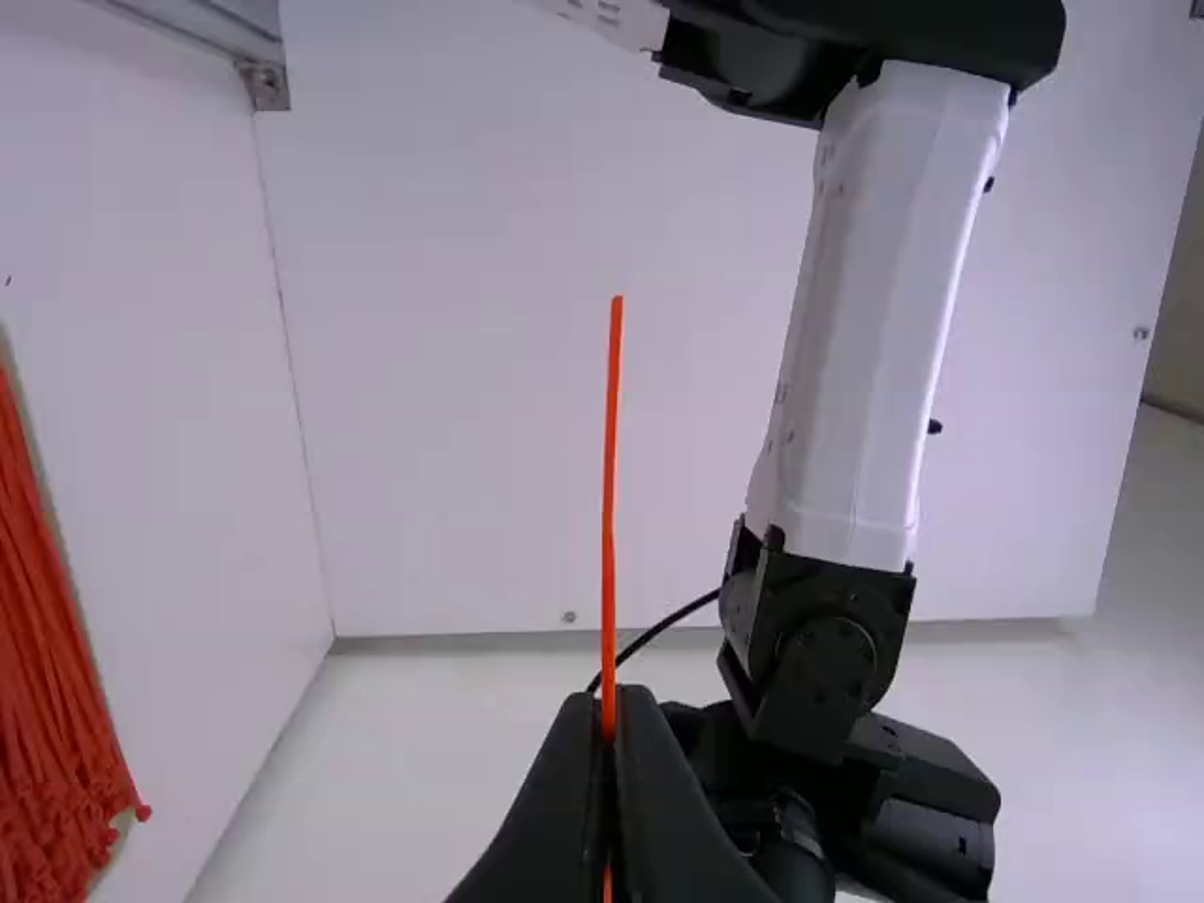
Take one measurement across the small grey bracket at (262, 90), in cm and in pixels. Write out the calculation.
Physical span ≈ 4.2 cm
Edge pixels: (262, 63), (262, 110)
Apparent span = 110 - 63 = 47 px
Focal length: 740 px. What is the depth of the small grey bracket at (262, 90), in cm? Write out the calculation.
Distance from the camera = focal length × physical span / apparent span = 740 × 4.2 / 47 = 66.1 cm
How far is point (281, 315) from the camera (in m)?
0.788
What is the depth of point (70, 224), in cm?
46.8
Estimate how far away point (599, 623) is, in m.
0.943
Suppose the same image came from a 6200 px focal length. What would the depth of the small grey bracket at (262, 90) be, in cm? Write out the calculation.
Distance from the camera = focal length × physical span / apparent span = 6200 × 4.2 / 47 = 554.0 cm
